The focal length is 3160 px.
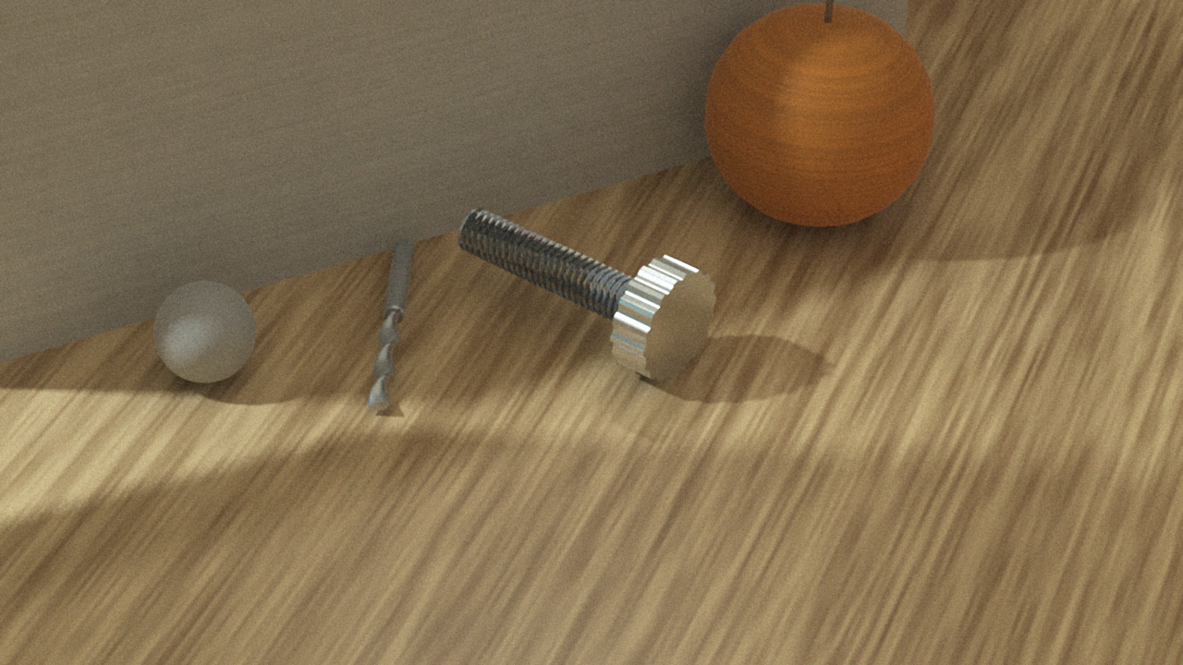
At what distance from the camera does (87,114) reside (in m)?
0.976

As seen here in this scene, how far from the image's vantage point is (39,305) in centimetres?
100.3

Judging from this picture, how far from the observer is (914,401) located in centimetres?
100.8

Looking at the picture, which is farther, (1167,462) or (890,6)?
(890,6)

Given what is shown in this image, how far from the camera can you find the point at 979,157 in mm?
1134

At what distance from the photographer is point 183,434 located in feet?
3.211

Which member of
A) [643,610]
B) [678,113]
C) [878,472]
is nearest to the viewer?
[643,610]

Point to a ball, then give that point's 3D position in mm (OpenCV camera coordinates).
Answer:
[204, 332], at (-120, 0, 981)

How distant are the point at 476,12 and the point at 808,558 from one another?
223mm

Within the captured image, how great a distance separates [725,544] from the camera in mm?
943

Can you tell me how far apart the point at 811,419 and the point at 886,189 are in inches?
4.13

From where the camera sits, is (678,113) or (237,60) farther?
(678,113)

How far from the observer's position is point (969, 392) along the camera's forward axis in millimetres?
1013

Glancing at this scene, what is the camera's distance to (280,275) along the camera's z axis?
41.34 inches

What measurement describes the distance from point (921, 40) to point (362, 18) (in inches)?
10.87

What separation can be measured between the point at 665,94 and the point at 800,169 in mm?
73

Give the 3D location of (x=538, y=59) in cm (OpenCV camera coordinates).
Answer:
(-1.8, -9.2, 106.2)

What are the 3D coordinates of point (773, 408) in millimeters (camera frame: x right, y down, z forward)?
(58, 24, 1002)
